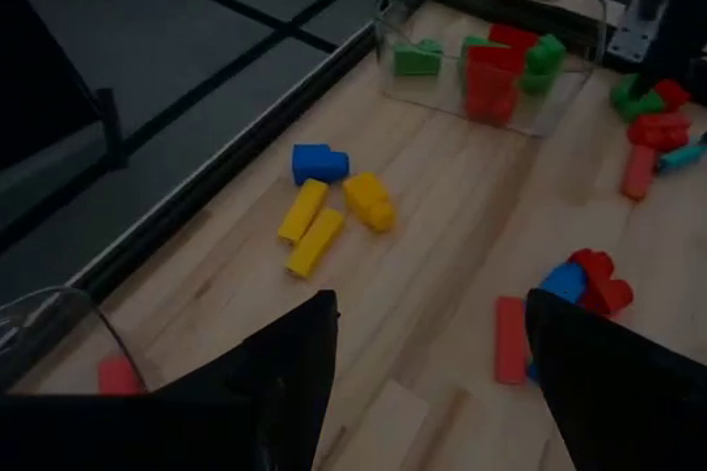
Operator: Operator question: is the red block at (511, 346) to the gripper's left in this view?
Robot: nope
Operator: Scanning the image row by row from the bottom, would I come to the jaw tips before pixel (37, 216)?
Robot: Yep.
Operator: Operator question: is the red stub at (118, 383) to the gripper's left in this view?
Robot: yep
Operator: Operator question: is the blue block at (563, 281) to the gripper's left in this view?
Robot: nope
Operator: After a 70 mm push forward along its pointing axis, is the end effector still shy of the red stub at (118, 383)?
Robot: yep
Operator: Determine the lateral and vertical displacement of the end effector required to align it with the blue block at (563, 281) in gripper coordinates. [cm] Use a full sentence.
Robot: In the end effector's frame, pointing the fingers straight at the blue block at (563, 281) calls for a shift of 13.6 cm right and 11.0 cm down.
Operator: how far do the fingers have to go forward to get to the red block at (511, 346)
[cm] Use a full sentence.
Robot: Counting only the direction the gripper points, the red block at (511, 346) is ahead of the jaw tips by 21.5 cm.
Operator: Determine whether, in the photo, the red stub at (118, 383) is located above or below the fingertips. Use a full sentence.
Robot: The red stub at (118, 383) appears below the fingertips in the photo.
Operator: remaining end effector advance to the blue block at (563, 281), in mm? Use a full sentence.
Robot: Along where the gripper points, the separation between its tips and the blue block at (563, 281) is 248 mm.
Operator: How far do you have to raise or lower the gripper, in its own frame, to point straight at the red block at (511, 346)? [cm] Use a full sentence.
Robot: The gripper's vertical error to the red block at (511, 346), expressed in its own frame, is 15.5 cm down.
